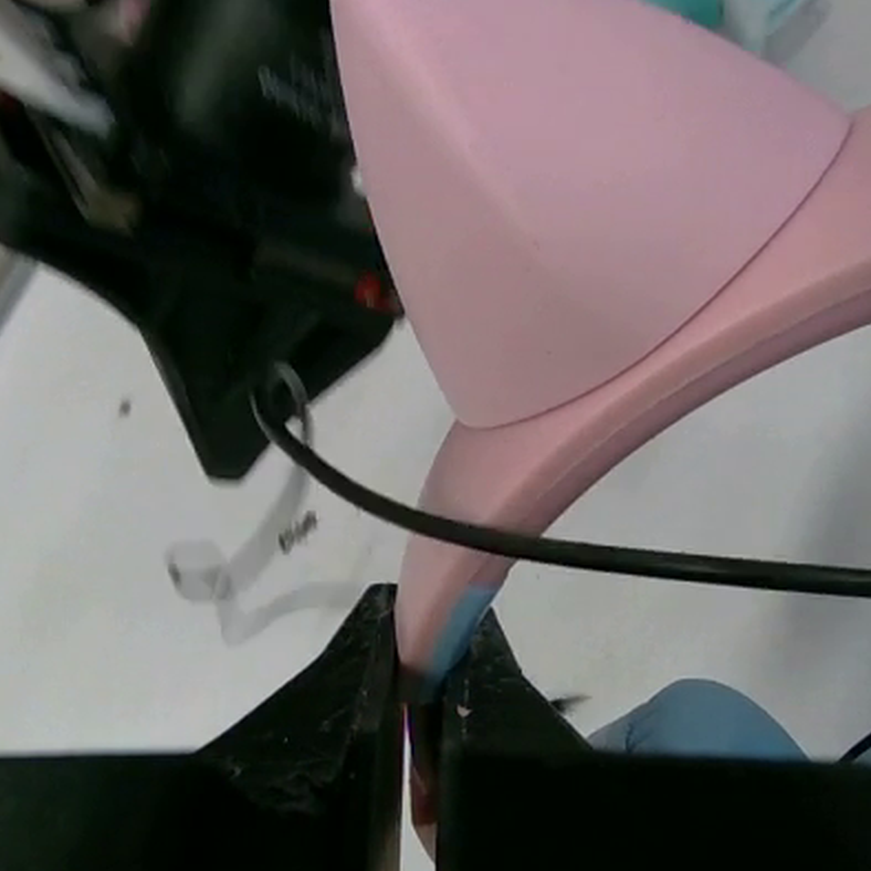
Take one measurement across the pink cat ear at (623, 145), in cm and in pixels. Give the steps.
Actual size ≈ 4.7 cm
Endpoints: (375, 214), (812, 94)
Size in pixels = √((812 - 375)² + (214 - 94)²) = 453 px
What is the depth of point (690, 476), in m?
0.45
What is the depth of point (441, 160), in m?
0.09
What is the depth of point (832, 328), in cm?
8.0
